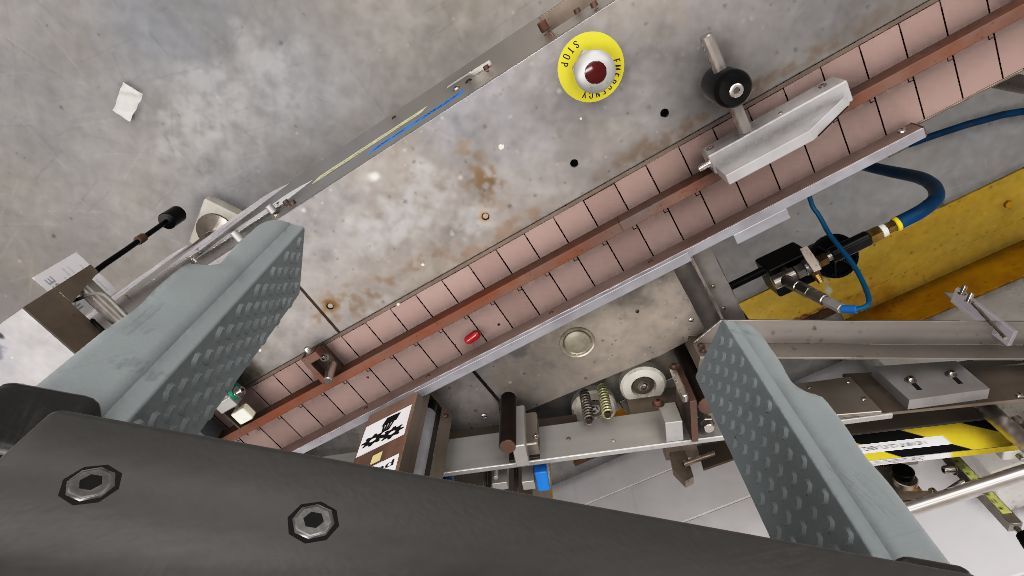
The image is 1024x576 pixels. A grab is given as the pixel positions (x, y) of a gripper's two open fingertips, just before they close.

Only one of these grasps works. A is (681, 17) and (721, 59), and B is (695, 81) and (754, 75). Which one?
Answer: B

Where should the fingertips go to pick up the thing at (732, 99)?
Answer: [[684, 81], [763, 61]]

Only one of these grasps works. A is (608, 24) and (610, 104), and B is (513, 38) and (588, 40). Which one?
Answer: A

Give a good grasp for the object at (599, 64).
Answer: [[570, 91], [613, 43]]

